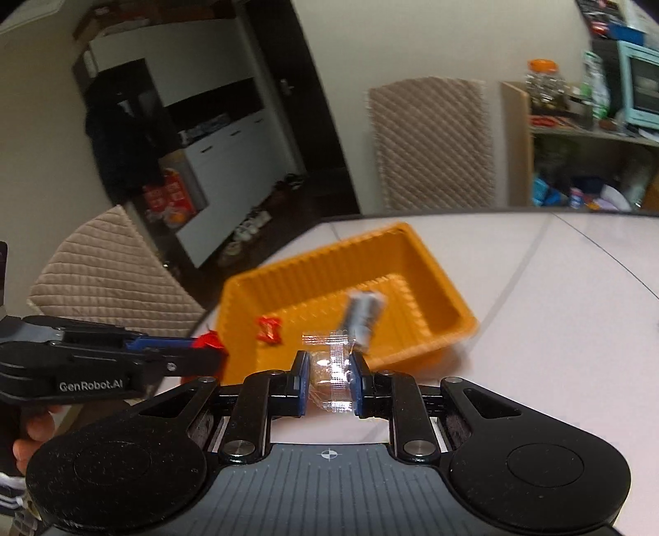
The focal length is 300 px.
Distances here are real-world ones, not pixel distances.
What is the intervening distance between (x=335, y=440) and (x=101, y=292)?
842mm

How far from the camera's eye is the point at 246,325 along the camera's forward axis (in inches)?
15.70

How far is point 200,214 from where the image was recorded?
212.3 centimetres

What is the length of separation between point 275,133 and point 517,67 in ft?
8.153

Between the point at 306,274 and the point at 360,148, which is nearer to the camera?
the point at 306,274

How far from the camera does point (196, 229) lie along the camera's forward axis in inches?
82.94

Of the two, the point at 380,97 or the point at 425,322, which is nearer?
the point at 425,322

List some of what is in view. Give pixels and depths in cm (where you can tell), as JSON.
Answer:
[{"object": "clear-wrapped brown candy", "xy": [330, 371]}, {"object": "tray", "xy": [433, 264], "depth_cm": 33.0}]

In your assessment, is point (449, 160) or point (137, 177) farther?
point (137, 177)

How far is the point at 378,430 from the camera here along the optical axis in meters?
0.272

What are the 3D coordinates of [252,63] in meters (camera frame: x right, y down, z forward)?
(-0.758, -2.194, 2.411)

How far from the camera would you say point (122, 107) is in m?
1.548

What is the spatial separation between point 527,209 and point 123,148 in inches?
90.30

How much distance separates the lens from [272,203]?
269.7 cm

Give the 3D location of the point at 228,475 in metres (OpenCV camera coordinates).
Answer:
(-0.019, 0.036, 0.048)

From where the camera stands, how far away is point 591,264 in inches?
12.75

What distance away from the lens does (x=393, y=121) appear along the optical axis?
958 mm

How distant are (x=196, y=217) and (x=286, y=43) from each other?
6.229ft
